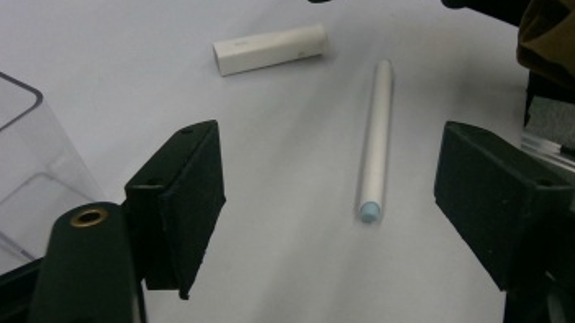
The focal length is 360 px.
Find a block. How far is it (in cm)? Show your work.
Location: (269, 46)
Endpoints: (215, 60), (326, 39)
Apparent size = sqrt((326 - 215)^2 + (60 - 39)^2) = 113 px
True size: about 9.0 cm
Depth = focal length * true size / apparent size = 360 * 9.0 / 113 = 28.7 cm
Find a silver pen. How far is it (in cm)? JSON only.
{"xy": [375, 141], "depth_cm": 23.9}
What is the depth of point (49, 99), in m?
0.245
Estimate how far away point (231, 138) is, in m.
0.240
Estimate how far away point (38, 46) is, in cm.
27.5
